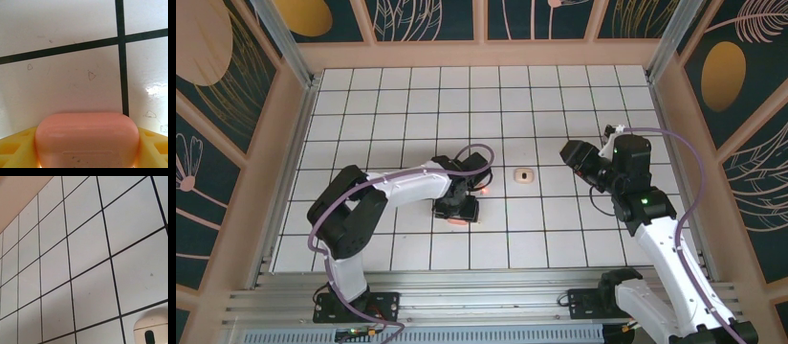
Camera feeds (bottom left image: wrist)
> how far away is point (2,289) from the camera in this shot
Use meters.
0.678 m.
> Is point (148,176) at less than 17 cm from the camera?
Nope.
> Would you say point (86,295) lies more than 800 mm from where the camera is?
Nope.
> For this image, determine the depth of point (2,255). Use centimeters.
73.8 cm.
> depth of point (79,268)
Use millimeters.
450 mm.
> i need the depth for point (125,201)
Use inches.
16.2 in.
